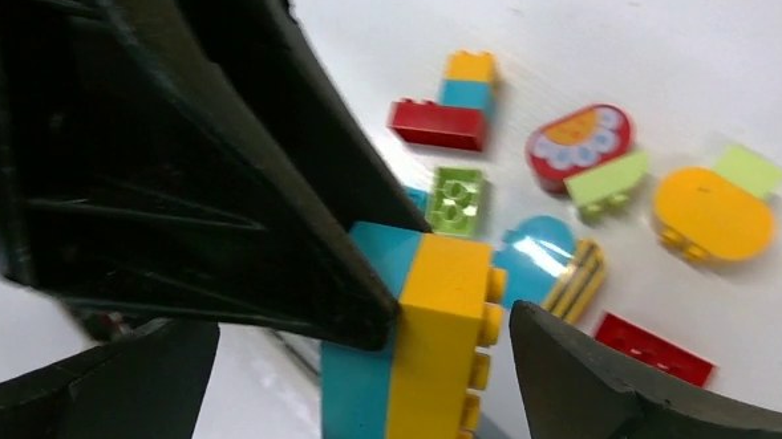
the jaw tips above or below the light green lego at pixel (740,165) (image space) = below
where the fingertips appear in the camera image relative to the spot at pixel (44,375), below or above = above
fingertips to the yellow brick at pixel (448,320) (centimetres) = 3.2
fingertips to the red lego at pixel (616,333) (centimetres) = 21.1
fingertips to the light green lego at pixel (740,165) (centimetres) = 25.3
